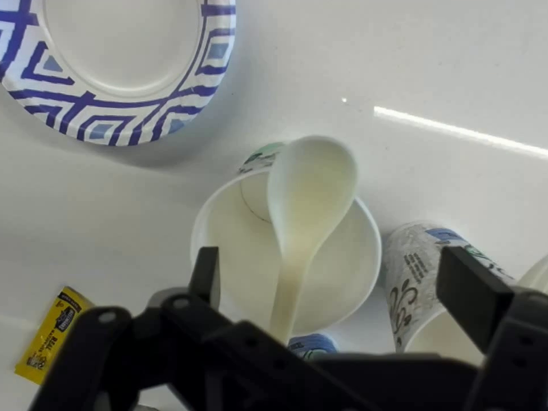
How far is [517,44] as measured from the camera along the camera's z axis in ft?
0.86

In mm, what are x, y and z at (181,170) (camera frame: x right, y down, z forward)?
(-66, -25, 295)

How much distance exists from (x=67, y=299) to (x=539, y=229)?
1.188 feet

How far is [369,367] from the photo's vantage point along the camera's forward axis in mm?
94

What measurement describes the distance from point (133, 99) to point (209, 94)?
0.06 meters

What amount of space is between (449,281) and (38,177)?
28.0 cm

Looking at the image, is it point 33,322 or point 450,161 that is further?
point 33,322

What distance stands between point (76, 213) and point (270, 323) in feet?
0.62

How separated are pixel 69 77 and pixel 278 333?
0.21 meters

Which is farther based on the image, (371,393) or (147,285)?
(147,285)

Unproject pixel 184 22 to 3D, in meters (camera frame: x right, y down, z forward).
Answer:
(-0.055, -0.112, 0.254)

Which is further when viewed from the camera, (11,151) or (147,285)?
(147,285)

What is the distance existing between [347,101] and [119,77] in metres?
0.15

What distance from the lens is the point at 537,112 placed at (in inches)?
10.89

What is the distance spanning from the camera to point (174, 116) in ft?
0.80

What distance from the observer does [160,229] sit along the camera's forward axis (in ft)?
1.02

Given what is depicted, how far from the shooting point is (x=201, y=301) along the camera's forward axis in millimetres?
116

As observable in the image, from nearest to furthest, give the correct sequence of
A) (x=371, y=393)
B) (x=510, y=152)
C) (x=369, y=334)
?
1. (x=371, y=393)
2. (x=510, y=152)
3. (x=369, y=334)

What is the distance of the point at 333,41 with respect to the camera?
0.26 metres

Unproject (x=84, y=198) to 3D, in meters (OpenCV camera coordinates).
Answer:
(-0.140, -0.005, 0.304)

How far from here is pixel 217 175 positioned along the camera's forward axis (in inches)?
11.67

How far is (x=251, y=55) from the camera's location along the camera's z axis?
266 mm

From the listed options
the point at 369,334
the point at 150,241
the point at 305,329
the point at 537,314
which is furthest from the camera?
the point at 369,334
